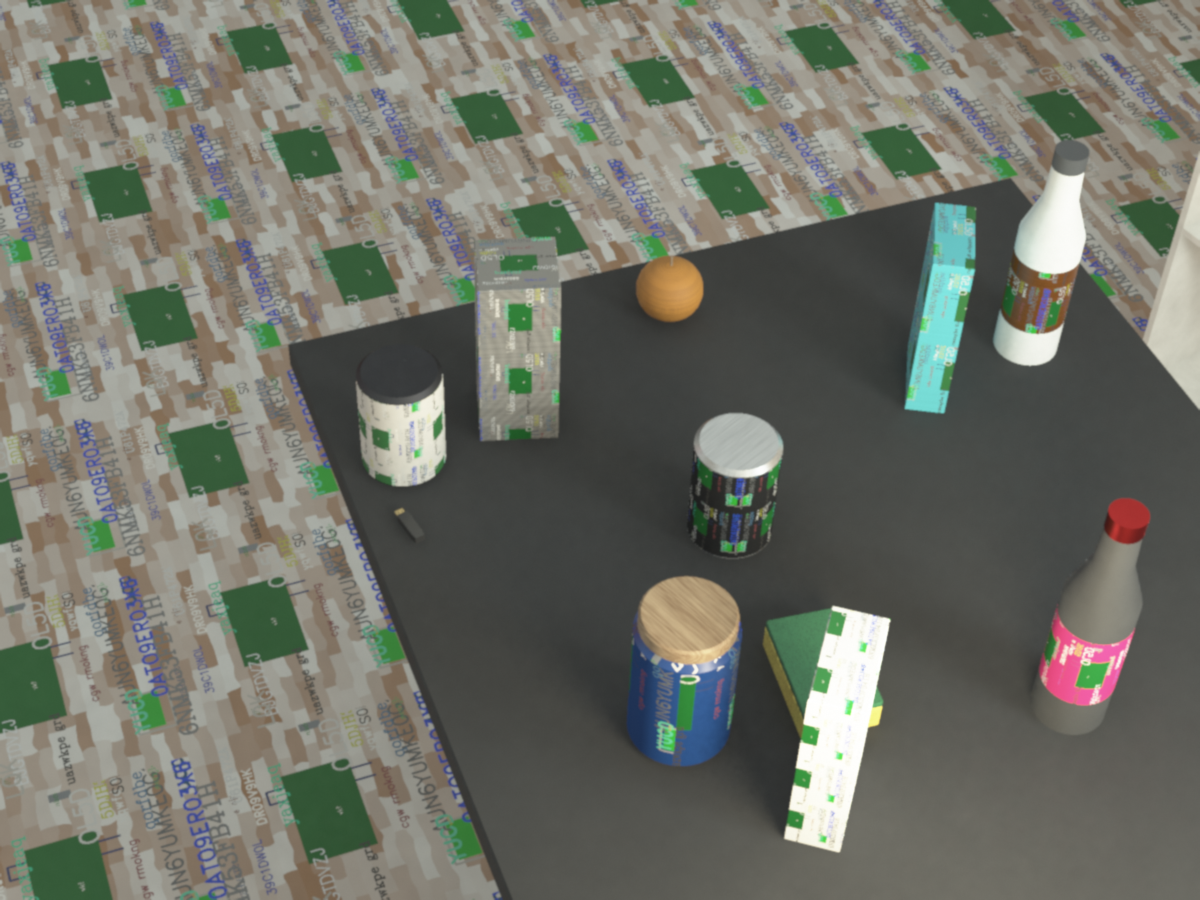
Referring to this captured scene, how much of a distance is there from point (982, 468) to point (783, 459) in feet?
0.586

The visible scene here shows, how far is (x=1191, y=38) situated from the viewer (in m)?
3.389

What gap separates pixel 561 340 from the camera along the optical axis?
193.0 centimetres

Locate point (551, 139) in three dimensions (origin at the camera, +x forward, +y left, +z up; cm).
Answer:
(315.0, 7.5, 48.0)

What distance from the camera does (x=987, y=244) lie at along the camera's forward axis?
2045 mm

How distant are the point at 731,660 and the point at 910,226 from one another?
0.698 metres

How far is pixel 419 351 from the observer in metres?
1.754

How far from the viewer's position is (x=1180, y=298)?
2710 millimetres

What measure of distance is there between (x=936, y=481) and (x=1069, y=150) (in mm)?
312

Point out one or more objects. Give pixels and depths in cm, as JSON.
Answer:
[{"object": "can", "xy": [734, 485], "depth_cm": 167.5}, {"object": "box", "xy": [940, 307], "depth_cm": 178.5}]

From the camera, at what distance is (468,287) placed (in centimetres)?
290.8

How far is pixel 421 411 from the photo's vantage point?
172.9cm

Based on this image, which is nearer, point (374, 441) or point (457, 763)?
point (457, 763)

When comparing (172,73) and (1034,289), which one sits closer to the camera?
(1034,289)

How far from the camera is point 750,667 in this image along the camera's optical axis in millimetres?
1666

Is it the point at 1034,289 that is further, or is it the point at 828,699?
the point at 1034,289

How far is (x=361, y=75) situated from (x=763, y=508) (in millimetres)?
1752

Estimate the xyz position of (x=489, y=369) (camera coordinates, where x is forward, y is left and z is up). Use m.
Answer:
(1.771, 0.096, 0.070)
